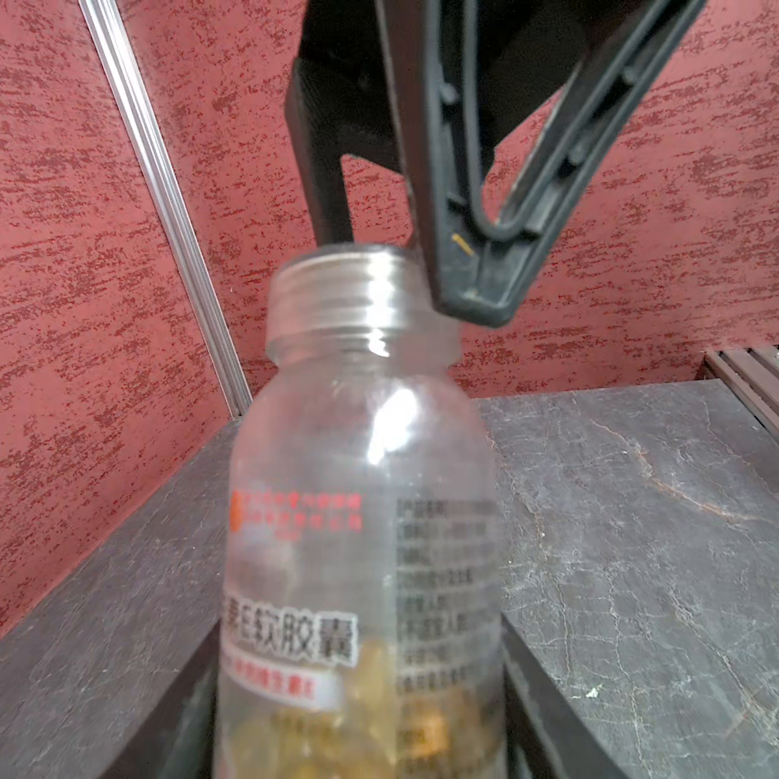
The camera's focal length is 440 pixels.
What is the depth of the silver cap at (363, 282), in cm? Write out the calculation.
True size ≈ 1.5 cm
Edges: (362, 337), (364, 244)
Size in pixels = √((364 − 362)² + (337 − 244)²) = 93 px
Distance from the camera = focal length × true size / size in pixels = 440 × 1.5 / 93 = 7.1 cm
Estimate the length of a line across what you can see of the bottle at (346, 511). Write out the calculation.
True size ≈ 4.5 cm
Edges: (229, 511), (496, 511)
Size in pixels = 496 − 229 = 267 px
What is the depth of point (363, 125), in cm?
13.0
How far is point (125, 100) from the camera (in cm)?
64.1
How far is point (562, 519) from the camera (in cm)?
38.8
